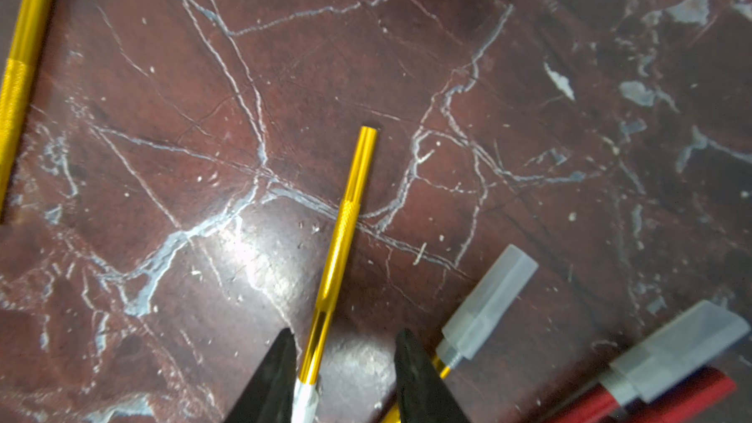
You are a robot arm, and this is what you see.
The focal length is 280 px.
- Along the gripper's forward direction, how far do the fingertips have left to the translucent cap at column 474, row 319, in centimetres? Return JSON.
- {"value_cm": 0.7}
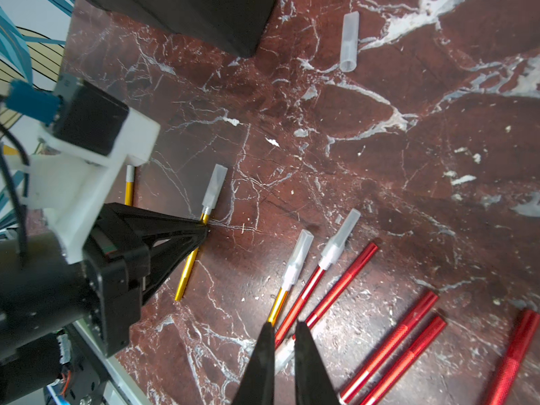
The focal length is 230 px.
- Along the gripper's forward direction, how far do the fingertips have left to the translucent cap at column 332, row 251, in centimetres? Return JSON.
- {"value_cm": 7.4}
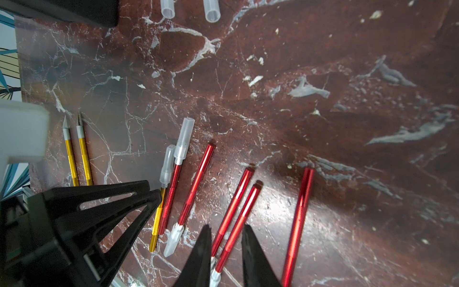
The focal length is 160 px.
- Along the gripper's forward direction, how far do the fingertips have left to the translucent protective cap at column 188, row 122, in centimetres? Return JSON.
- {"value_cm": 9.3}
